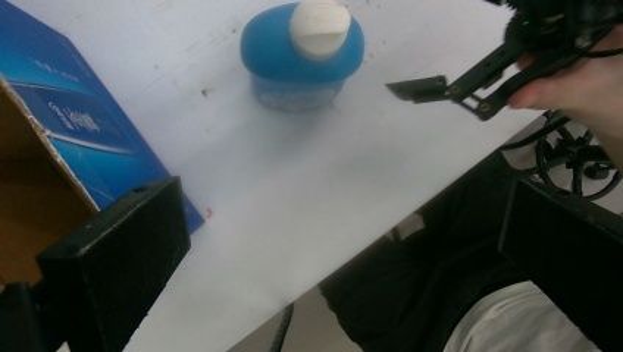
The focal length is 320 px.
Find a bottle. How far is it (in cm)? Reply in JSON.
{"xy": [301, 43], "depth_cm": 18.1}
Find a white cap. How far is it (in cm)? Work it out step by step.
Position in the image: (321, 18)
Edge pixels: (290, 30), (347, 30)
Span in the image = 347 - 290 = 57 px
True span ≈ 3.2 cm
Distance from the camera = focal length * true span / span in the image = 320 * 3.2 / 57 = 18.0 cm
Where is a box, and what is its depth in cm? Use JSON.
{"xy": [78, 157], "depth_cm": 20.9}
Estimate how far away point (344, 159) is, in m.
0.379
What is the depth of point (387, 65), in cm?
37.6
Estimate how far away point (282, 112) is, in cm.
36.7
